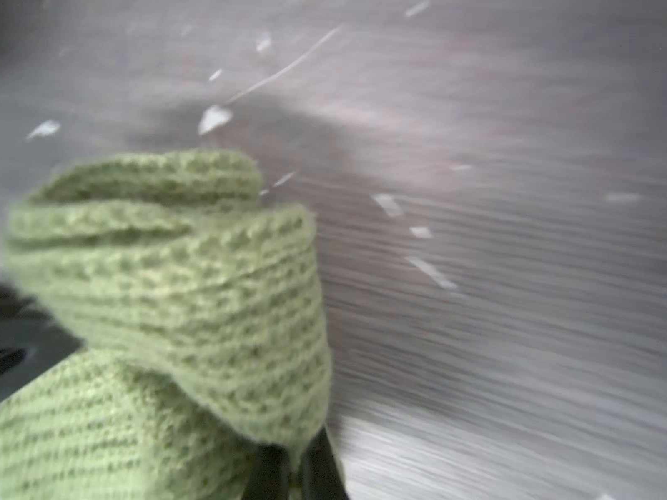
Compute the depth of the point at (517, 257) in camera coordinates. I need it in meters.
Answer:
about 0.092 meters
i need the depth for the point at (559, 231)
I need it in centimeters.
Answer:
about 8.9 centimeters
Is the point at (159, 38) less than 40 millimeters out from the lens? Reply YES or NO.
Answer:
NO
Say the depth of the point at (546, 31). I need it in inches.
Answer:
about 3.1 inches
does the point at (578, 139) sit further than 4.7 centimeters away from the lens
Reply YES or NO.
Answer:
YES
